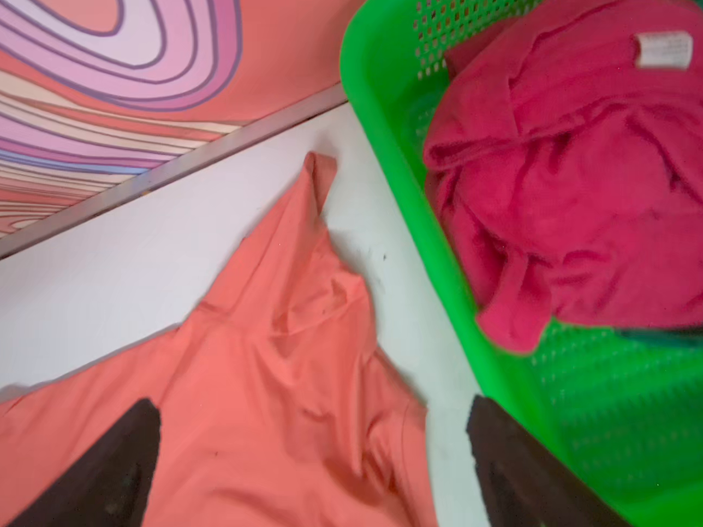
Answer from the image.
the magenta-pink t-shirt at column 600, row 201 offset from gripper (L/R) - 16.3 cm right
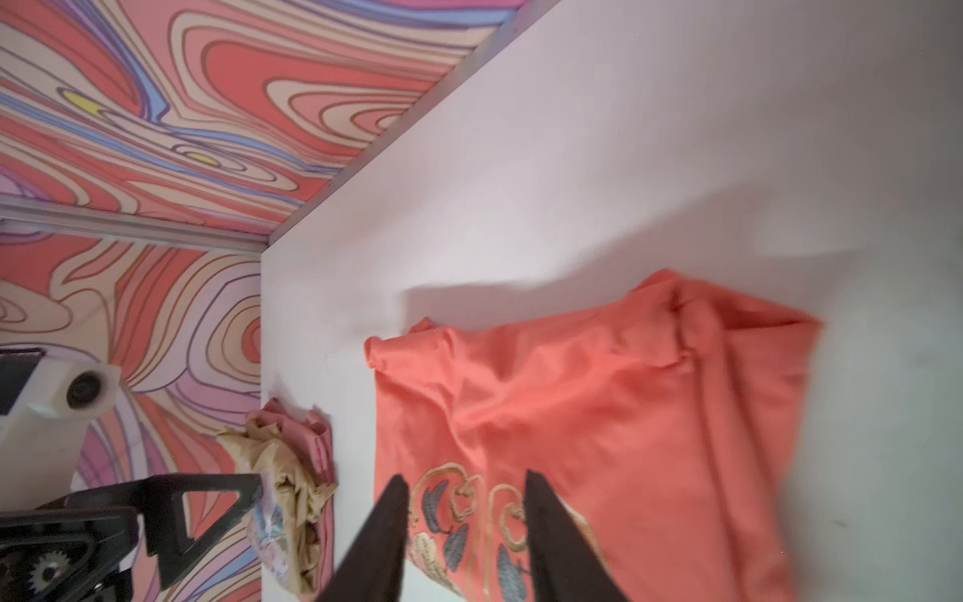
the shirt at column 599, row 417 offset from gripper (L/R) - 6.6 cm right
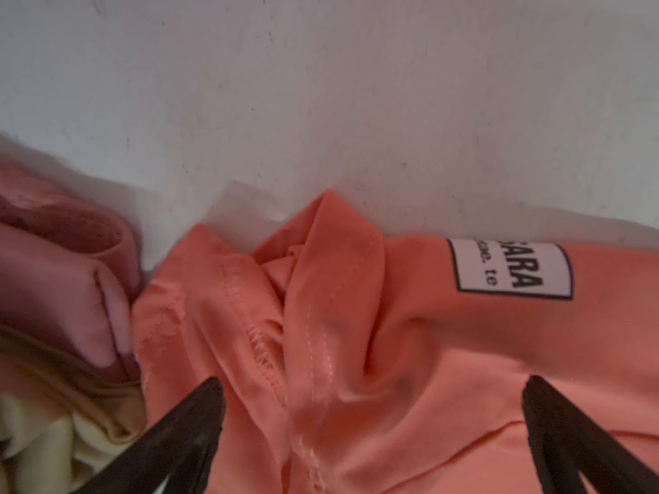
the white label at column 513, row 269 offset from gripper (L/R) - 4.5 cm right
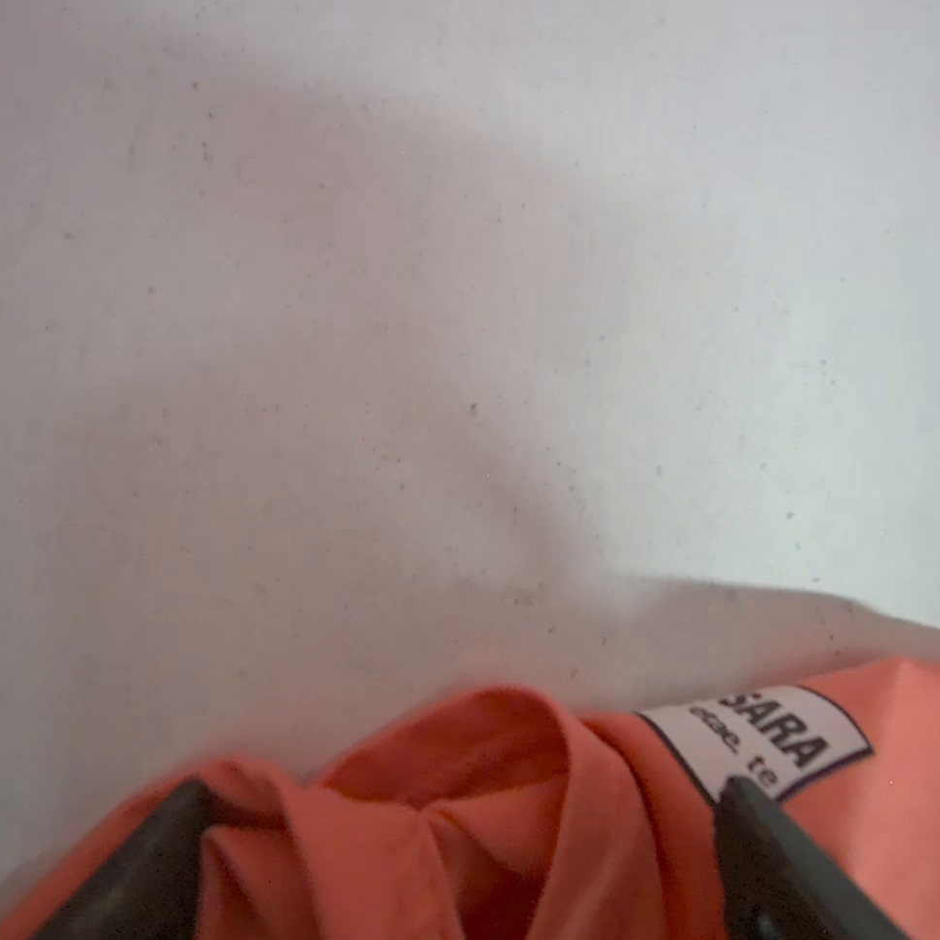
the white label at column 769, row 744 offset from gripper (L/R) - 5.4 cm right
